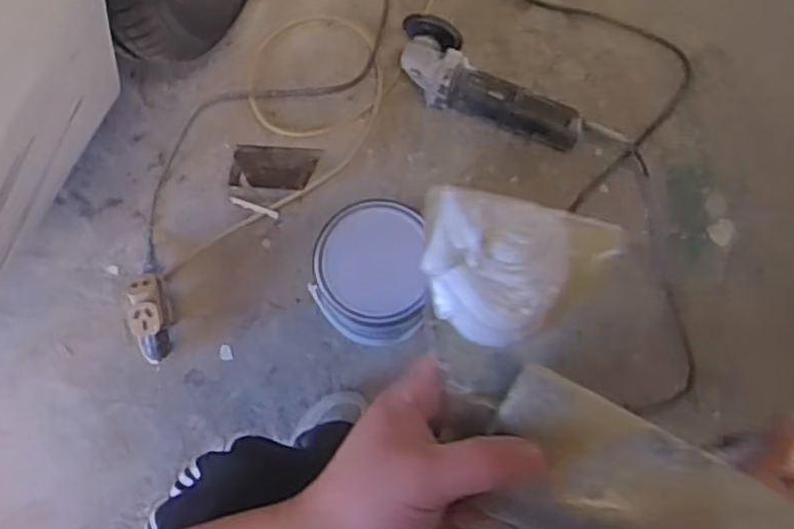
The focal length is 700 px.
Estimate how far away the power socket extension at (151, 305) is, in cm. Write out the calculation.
Endpoints: (148, 273), (148, 335)
Actual size ≈ 8.7 cm
Apparent size = 335 − 273 = 62 px
Depth = focal length × actual size / apparent size = 700 × 8.7 / 62 = 98.2 cm
